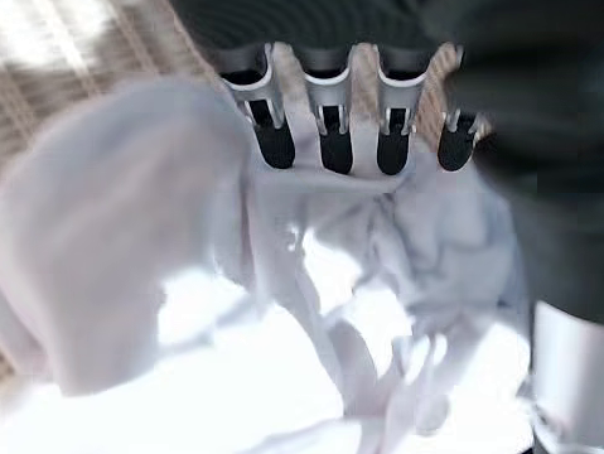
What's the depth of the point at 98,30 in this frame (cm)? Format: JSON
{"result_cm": 21.3}
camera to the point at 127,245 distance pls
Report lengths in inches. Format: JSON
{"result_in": 5.2}
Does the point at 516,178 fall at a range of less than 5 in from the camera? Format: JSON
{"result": true}
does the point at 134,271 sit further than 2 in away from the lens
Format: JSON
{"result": true}
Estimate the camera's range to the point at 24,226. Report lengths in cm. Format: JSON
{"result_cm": 12.7}
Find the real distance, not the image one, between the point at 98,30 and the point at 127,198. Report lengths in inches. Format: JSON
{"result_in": 4.7}
